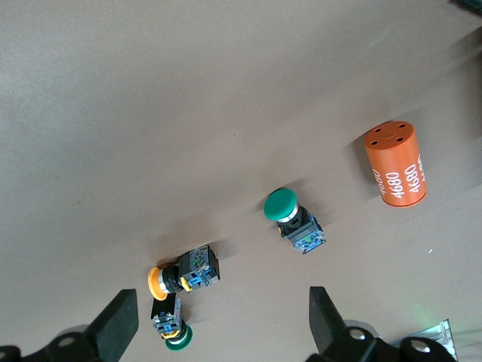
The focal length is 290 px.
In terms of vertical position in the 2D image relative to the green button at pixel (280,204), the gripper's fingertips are further down.
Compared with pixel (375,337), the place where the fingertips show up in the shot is higher.
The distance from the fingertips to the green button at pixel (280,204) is 0.151 metres.
